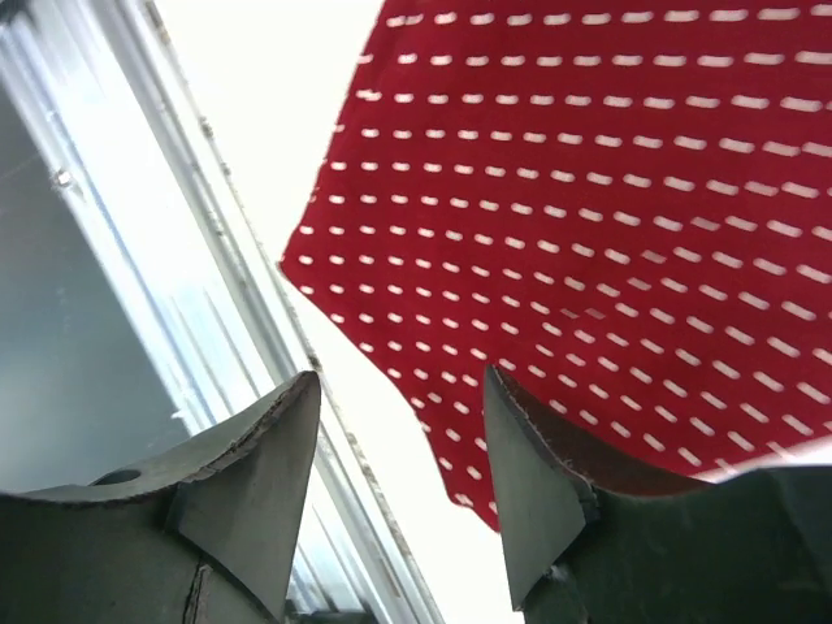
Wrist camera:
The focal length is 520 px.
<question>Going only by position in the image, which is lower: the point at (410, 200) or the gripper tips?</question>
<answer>the gripper tips</answer>
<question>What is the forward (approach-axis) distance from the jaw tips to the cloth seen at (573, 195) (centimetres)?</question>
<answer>roughly 6.3cm</answer>
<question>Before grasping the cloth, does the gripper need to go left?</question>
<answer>nope</answer>
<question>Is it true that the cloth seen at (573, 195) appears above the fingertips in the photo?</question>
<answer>yep</answer>
